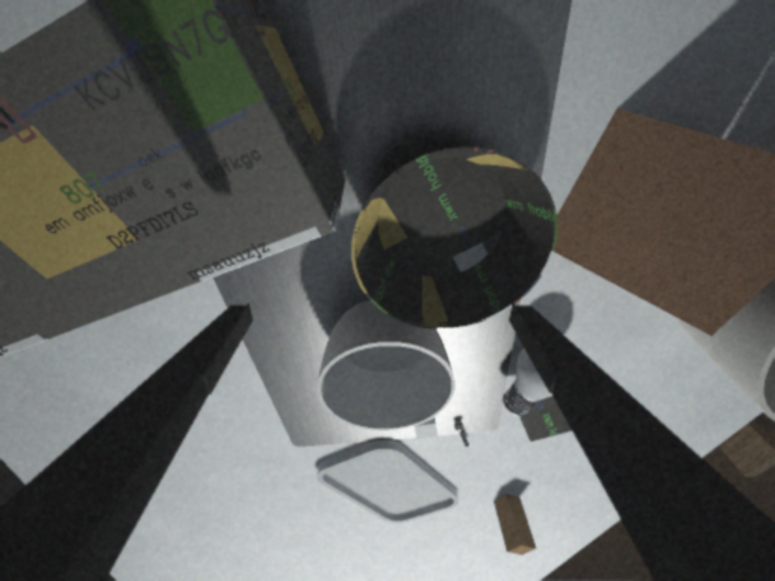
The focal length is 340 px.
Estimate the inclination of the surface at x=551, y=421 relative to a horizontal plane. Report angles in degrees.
0
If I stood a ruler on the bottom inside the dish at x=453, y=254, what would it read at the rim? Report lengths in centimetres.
4.2
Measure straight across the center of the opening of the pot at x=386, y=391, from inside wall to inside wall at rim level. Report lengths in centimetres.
9.7
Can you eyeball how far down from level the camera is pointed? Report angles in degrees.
54
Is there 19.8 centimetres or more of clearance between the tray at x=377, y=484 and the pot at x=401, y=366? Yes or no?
no
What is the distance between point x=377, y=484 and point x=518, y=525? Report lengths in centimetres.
19.7
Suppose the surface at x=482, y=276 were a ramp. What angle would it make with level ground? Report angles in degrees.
69
